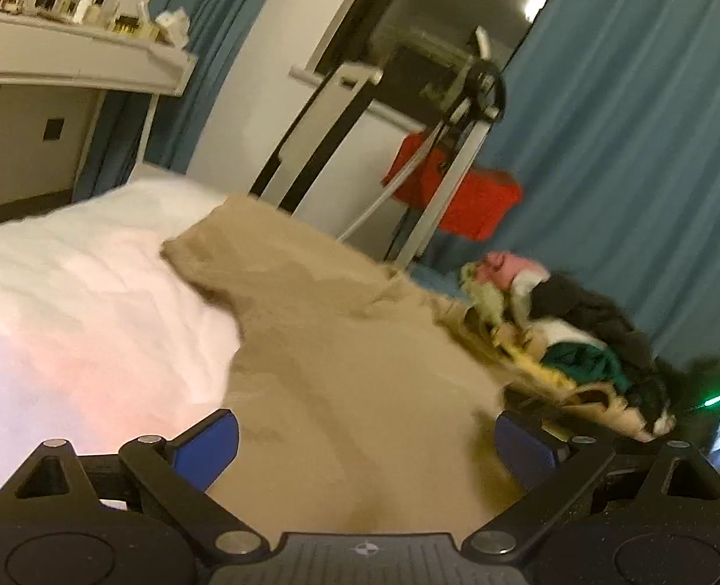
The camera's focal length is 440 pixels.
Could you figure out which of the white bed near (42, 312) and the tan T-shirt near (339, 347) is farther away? The tan T-shirt
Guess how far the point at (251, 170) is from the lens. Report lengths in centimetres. 166.4 cm
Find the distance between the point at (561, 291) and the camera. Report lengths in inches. 43.0 in
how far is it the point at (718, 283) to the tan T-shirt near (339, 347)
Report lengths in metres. 1.713 m
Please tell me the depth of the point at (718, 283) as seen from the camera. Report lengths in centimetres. 128.7 cm
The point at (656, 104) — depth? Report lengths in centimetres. 116.9 cm
